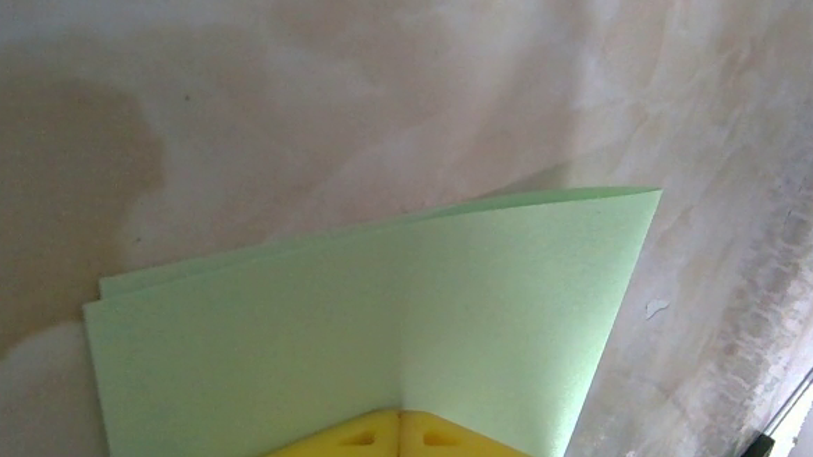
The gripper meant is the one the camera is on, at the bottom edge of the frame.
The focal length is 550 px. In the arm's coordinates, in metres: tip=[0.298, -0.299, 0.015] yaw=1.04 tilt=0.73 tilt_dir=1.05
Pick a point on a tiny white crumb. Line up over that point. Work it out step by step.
Tiny white crumb: at (656, 308)
Where the gripper would land: (394, 435)
Gap right in the image ≈ 0.101 m
Gap up in the image ≈ -0.015 m (as if seen from straight overhead; perspective puts the point's pixel above the landing spot)
Image right, in the arm's axes = (cos(yaw), sin(yaw)) = (cos(1.04), sin(1.04)) = (0.506, 0.862)
Image up, in the arm's axes = (-sin(yaw), cos(yaw)) = (-0.862, 0.506)
Move = gap right × image right + gap up × image up = 0.101 × (0.506, 0.862) + (-0.015) × (-0.862, 0.506) = (0.064, 0.079) m
New position = tip + move = (0.298, -0.299) + (0.064, 0.079) = (0.362, -0.220) m
Distance to move = √(0.064² + 0.079²) = 0.102 m
Lined up before moving (within 0.02 m)? 0.102 ≥ 0.02, so no
